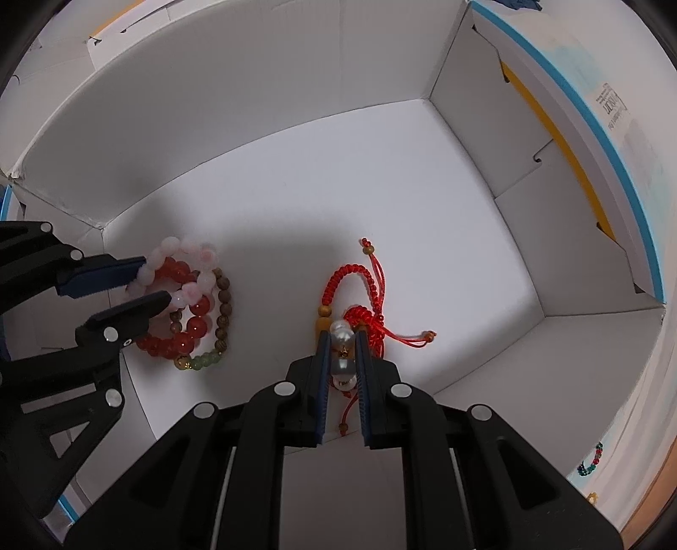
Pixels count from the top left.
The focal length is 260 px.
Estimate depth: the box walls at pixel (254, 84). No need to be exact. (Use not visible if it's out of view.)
approximately 0.13 m

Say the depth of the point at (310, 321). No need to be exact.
approximately 0.16 m

